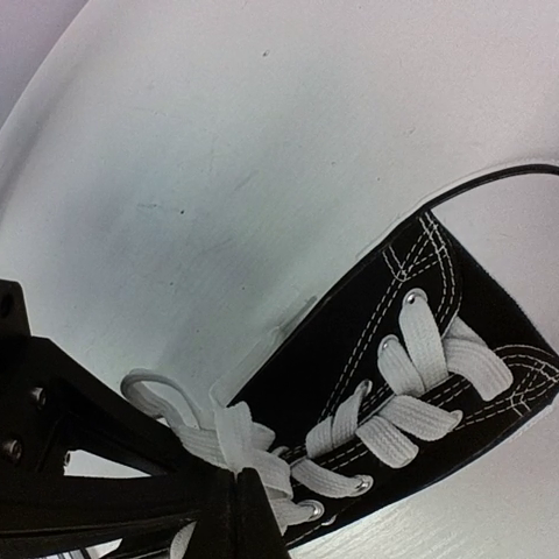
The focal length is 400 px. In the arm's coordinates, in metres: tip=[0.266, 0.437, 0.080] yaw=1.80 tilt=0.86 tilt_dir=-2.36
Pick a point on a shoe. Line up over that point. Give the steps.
Shoe: at (454, 332)
Going straight down, the gripper lands at: (287, 463)
Gap right in the image: about 0.051 m
Gap up in the image: about 0.037 m
Image right, in the arm's axes = (cos(yaw), sin(yaw)) = (cos(1.80), sin(1.80)) = (-0.227, 0.974)
Image up, in the arm's axes = (-sin(yaw), cos(yaw)) = (-0.974, -0.227)
Move = gap right * image right + gap up * image up = 0.051 * (-0.227, 0.974) + 0.037 * (-0.974, -0.227) = (-0.048, 0.041) m
Target = tip + move = (0.266, 0.437) + (-0.048, 0.041) = (0.218, 0.478) m
Distance to move = sqrt((-0.048)^2 + 0.041^2) = 0.063 m
Lined up before the move (within 0.02 m)? 0.063 >= 0.02, so no
